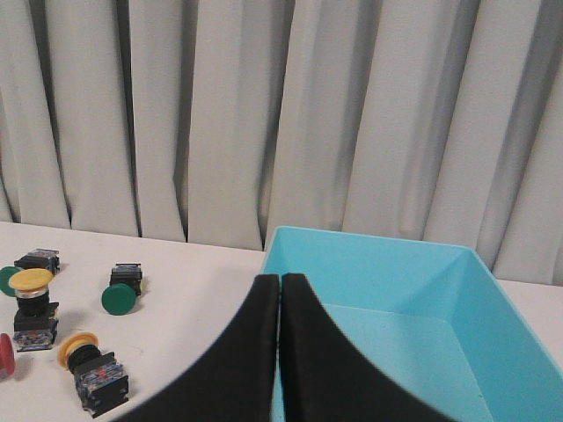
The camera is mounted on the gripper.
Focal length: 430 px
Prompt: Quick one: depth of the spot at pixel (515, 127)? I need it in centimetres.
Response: It's about 58.6 centimetres away.

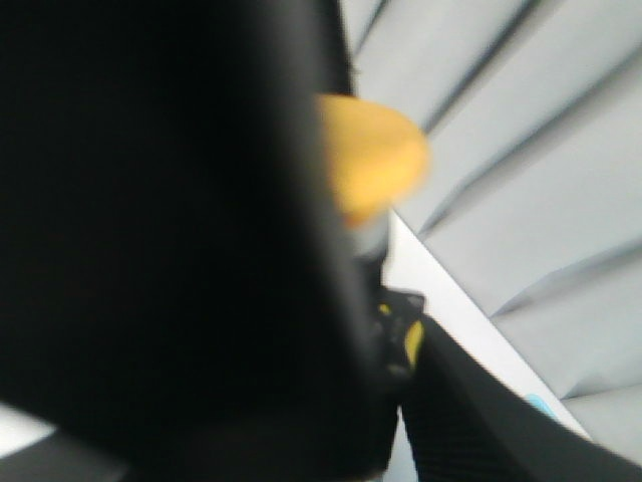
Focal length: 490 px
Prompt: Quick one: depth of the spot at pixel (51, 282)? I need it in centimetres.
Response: It's about 10.5 centimetres away.

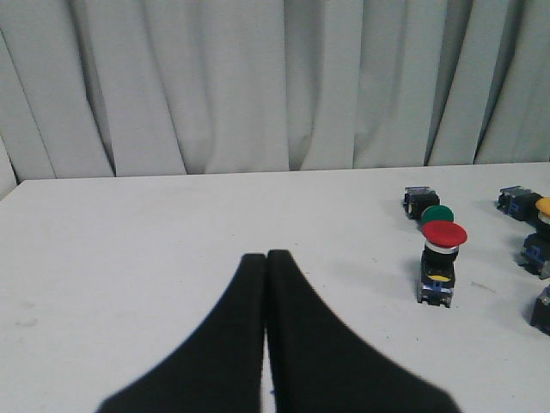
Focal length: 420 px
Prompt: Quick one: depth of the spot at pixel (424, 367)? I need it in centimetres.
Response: It's about 36.0 centimetres away.

